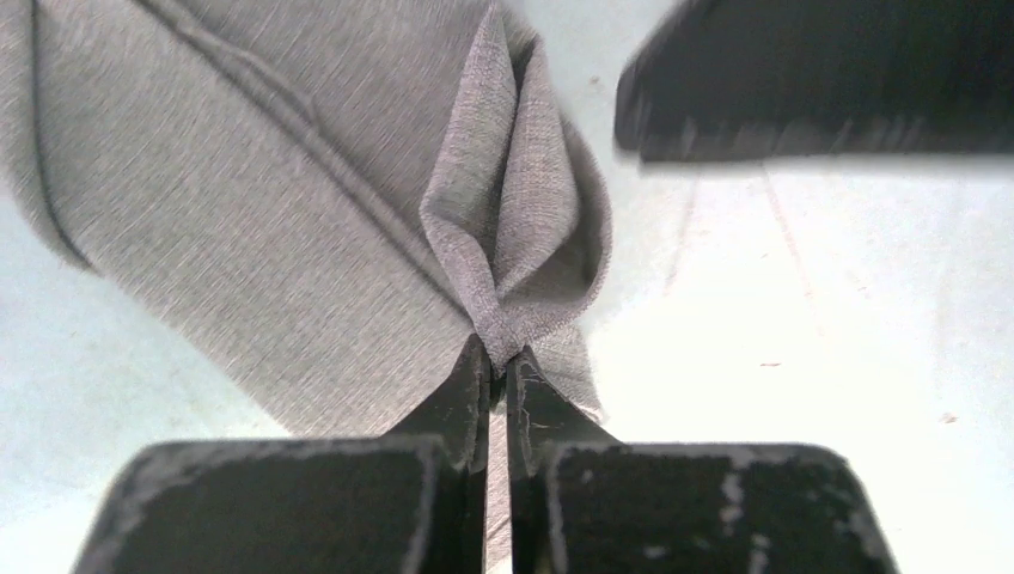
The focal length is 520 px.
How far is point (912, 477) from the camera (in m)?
0.178
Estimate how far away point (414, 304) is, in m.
0.172
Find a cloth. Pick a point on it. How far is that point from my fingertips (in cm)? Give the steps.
Where the fingertips would meet: at (504, 350), depth ≈ 14.9 cm
Cloth: at (304, 162), depth ≈ 16.9 cm
Forward = object depth − fingertip depth = 16.9 − 14.9 = 2.0 cm
Right of the fingertips ≈ -6.6 cm
Down from the fingertips ≈ -6.0 cm
Straight-line distance = √(forward² + right² + down²) = √(2.0² + (-6.6)² + (-6.0)²) = 9.1 cm
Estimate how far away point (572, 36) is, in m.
0.159
